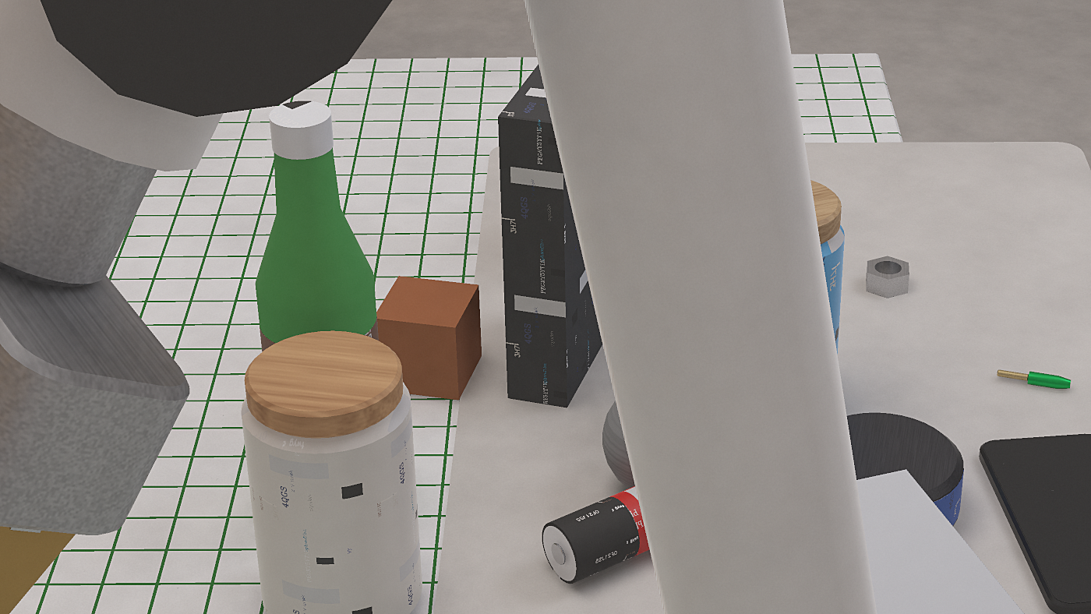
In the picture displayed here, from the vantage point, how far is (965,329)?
4.202 feet

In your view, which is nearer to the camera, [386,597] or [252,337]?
[386,597]

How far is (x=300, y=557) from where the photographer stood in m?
1.012

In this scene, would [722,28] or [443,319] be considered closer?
[722,28]

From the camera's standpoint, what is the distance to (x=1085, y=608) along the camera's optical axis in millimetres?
1044

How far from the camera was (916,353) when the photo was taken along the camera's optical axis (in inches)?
49.56

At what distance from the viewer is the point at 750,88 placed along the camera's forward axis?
0.592m

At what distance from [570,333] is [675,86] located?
0.621m

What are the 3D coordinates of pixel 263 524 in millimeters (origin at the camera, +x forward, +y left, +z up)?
(1019, 136, -104)

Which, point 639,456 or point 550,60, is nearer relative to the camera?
point 550,60

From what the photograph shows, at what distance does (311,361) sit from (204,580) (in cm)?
15.3

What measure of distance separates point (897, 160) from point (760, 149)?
0.891 m

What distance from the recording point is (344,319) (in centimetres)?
105.8

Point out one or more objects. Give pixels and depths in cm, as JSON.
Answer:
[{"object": "nut", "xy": [887, 277], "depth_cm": 130.9}, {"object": "plug", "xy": [1038, 379], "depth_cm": 122.1}]

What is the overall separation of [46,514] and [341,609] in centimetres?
48.2

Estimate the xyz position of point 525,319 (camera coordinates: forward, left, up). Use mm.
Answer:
(1193, 11, -7)

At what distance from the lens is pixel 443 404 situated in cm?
122.5

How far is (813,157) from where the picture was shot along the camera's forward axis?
1.480 meters
